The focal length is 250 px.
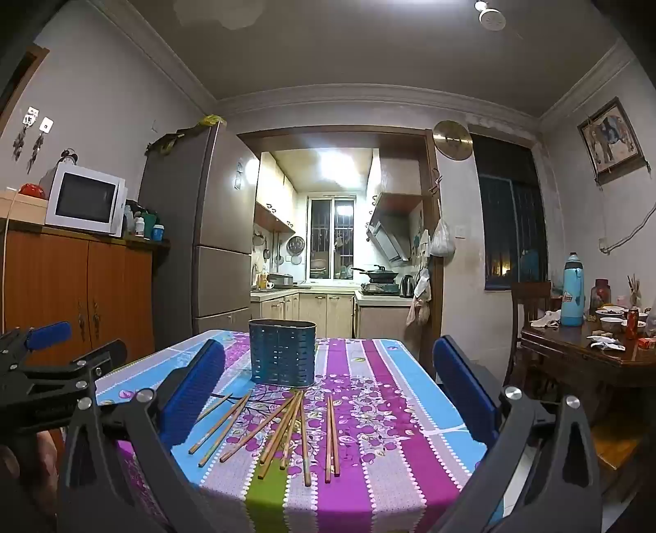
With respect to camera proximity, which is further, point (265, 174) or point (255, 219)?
point (255, 219)

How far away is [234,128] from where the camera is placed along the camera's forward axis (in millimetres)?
1794

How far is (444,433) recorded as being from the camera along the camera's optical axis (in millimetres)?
310

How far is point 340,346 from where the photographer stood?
0.839 metres

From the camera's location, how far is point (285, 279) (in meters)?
3.356

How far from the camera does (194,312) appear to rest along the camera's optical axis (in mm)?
1076

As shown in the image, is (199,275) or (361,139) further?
(361,139)

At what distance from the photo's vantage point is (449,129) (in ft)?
5.262

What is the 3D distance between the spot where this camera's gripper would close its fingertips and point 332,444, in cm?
28.0

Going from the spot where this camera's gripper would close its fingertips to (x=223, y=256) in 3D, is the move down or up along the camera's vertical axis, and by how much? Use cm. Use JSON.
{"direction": "up", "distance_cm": 12.0}

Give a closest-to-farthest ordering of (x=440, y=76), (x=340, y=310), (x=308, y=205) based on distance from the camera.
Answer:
(x=440, y=76)
(x=340, y=310)
(x=308, y=205)

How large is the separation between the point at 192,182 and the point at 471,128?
85.70 inches

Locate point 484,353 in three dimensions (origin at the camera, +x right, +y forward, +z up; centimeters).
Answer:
(116.9, 157.2, -61.8)

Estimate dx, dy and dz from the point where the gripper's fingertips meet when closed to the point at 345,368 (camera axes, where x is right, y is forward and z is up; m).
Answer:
(0.042, 0.505, -0.222)

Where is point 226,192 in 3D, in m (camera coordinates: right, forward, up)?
(-0.569, 1.271, 0.437)

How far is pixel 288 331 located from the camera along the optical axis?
0.506 metres

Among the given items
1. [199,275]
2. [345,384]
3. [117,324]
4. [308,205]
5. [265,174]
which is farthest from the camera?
[308,205]

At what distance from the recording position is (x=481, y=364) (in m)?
1.570

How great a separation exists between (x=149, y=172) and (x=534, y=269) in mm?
3043

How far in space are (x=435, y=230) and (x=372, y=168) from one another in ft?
4.356

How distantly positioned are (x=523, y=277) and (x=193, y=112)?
3.117 metres

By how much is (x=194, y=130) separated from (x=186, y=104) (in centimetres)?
71.9

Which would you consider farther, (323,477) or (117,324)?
(117,324)

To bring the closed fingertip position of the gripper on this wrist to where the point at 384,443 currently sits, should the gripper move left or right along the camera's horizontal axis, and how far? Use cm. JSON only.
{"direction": "right", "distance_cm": 8.1}

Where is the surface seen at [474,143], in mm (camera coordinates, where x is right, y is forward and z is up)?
(1261, 1719, 1113)

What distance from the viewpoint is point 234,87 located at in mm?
1586

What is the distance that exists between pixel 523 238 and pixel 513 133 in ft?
3.247
